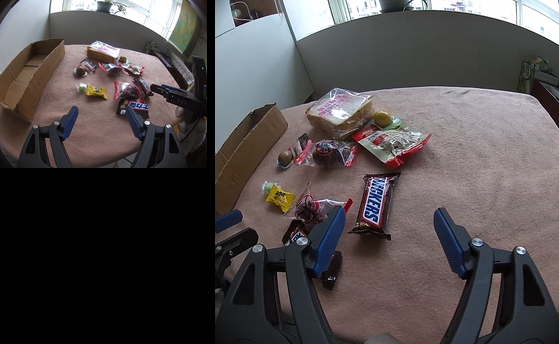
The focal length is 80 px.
Input: distance camera the point at (x=48, y=37)
I need it in mm. Just the number.
Output: 509
Input: For this image, determine the depth of the point at (x=74, y=92). I need it in mm. Just the number.
Output: 172
Input: I want the one farther from the camera, the point at (x=80, y=73) or the pink cloth-covered table at (x=97, y=129).
Output: point at (x=80, y=73)
Input: Which sits further from the lens, the point at (x=112, y=61) or the point at (x=98, y=126)?
Output: point at (x=112, y=61)
Input: Is the point at (x=55, y=30) less than 300 mm from the camera? True or false?
Output: false
Input: What's the z-distance of the point at (x=104, y=151) from the camera? I need it in mm. Just the number.
Output: 106
